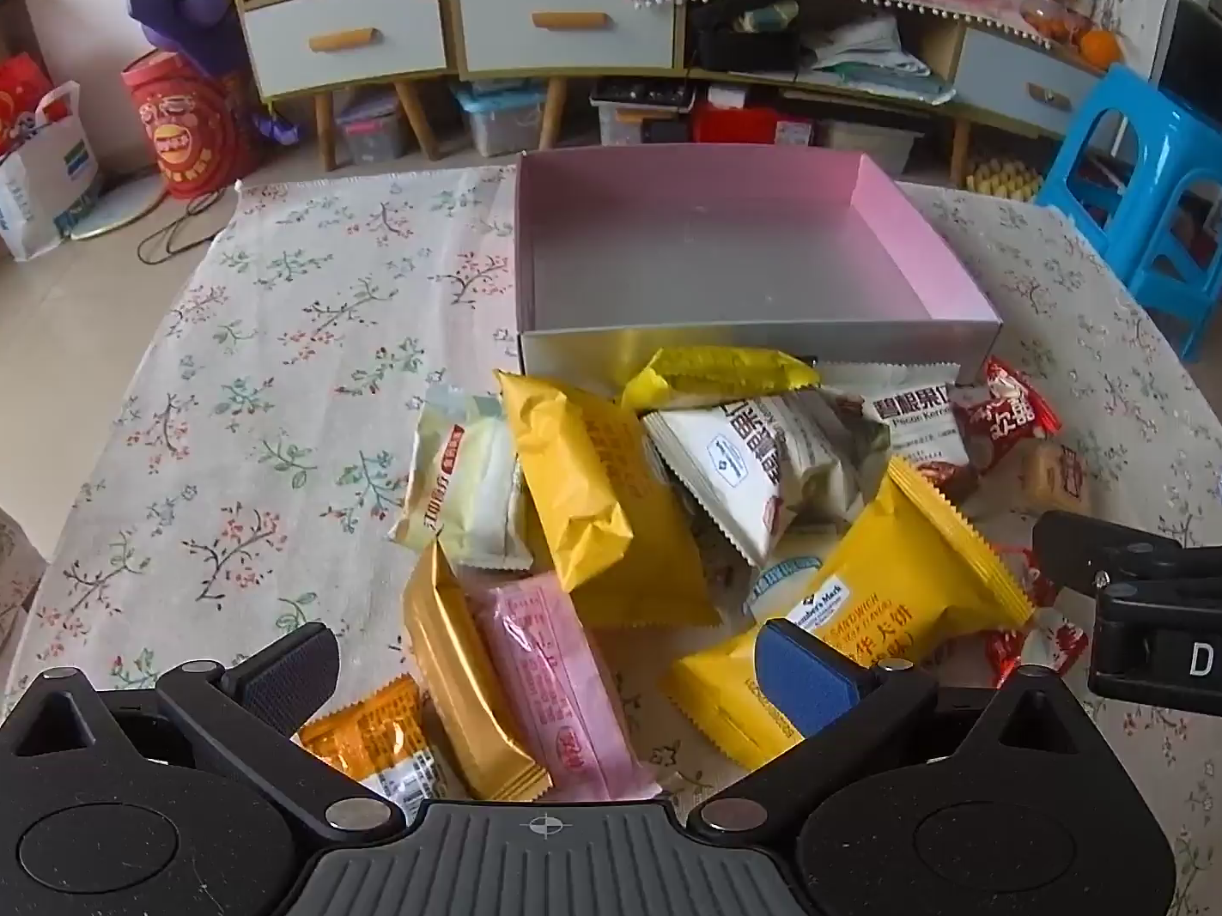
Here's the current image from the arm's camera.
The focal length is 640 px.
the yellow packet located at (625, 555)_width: 4.8 cm
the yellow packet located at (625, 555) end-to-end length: 9.2 cm
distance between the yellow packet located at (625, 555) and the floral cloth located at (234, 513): 18.8 cm
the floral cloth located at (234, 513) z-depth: 27.7 cm
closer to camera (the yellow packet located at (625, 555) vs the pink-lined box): the yellow packet
